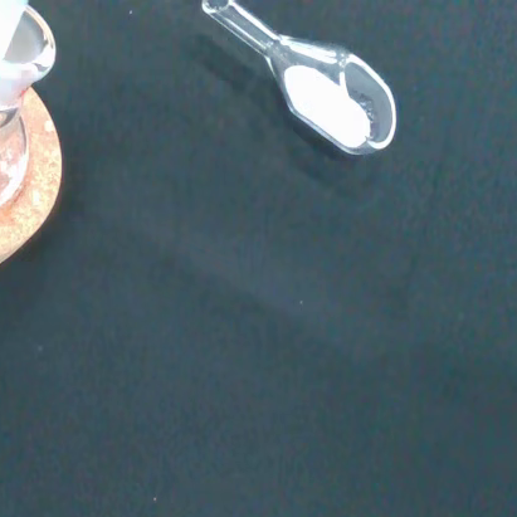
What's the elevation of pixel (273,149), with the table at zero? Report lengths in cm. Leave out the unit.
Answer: 0.0
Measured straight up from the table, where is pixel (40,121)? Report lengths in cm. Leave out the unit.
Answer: 3.0
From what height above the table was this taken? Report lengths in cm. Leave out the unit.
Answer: 28.0
